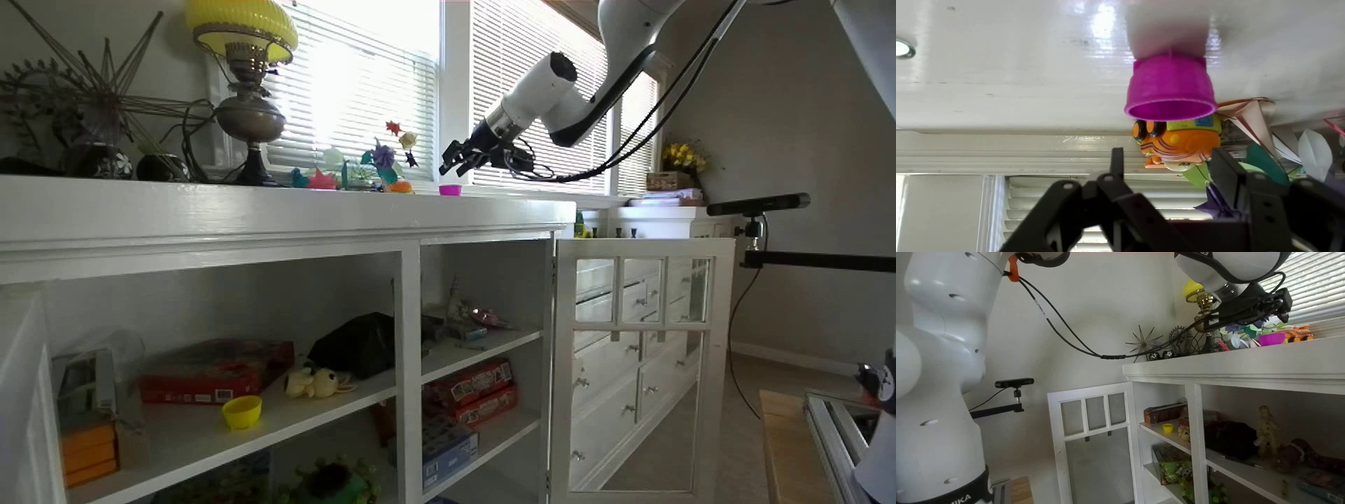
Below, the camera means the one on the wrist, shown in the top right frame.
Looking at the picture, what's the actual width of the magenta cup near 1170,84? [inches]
Close to 2.0 inches.

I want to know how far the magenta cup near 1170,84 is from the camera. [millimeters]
That's 143 millimeters.

